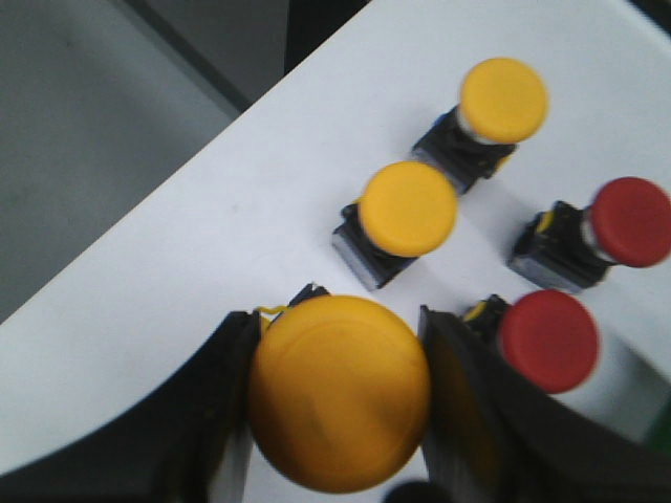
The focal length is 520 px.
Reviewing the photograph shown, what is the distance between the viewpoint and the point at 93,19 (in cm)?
107.6

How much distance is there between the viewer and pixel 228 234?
260 millimetres

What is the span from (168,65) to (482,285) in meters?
0.982

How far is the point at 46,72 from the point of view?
3.415ft

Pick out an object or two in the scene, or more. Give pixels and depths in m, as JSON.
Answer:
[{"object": "yellow mushroom-head button", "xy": [338, 393], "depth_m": 0.100}]

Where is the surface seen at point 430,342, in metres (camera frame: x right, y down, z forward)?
(0.019, 0.022, 0.104)

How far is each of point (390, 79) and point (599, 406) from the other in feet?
0.673

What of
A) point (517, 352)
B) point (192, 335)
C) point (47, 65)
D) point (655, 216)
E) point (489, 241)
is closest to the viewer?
point (517, 352)

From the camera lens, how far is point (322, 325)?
10.3 cm

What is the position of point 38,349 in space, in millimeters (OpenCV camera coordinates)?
(-134, 54, 235)

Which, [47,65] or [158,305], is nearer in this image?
[158,305]

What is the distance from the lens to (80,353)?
23.7 centimetres

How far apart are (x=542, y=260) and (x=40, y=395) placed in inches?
9.34

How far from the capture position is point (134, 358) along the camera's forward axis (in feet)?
0.787

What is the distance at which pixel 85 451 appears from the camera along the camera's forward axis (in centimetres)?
6.1

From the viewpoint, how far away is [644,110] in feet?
1.032

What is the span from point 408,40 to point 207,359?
261mm

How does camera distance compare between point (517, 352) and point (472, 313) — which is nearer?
point (517, 352)
